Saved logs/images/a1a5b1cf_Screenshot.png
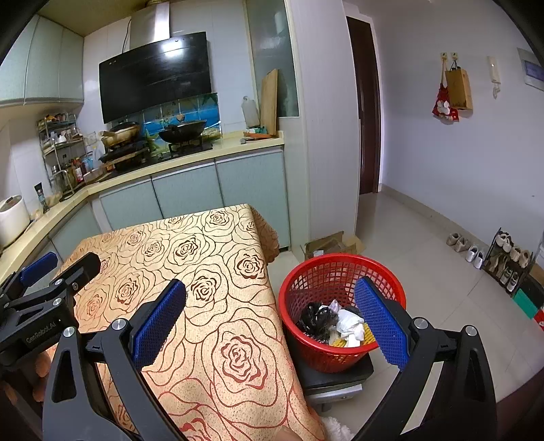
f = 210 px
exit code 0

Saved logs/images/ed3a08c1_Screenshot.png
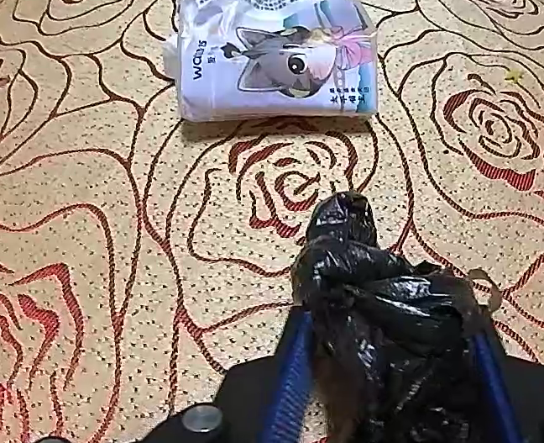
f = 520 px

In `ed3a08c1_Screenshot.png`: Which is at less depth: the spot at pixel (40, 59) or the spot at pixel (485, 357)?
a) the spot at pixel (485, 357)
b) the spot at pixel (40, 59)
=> a
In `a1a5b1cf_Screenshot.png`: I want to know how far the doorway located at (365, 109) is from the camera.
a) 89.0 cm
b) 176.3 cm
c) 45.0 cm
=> b
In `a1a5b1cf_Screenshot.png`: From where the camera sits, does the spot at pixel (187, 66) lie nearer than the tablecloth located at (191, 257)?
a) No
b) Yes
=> a
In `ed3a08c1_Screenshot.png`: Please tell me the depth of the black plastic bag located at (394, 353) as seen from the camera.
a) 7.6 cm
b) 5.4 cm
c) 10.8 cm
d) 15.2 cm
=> c
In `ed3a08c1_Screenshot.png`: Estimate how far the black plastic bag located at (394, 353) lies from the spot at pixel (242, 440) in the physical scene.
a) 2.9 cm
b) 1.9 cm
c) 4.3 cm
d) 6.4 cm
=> c
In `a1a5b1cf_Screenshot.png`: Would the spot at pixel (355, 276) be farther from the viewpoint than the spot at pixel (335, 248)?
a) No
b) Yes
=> a
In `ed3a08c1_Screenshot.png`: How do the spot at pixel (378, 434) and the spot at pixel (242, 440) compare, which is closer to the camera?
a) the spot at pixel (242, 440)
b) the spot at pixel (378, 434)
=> a
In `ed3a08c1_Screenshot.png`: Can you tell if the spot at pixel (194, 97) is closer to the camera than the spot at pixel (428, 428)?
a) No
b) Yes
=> a
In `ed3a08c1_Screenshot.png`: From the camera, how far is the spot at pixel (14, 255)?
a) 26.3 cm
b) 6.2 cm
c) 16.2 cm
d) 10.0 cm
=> c
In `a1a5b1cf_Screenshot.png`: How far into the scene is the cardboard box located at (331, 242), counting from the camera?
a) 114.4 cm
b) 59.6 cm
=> a
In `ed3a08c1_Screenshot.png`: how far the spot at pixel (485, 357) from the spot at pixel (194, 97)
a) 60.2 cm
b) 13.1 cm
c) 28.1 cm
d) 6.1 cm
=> b
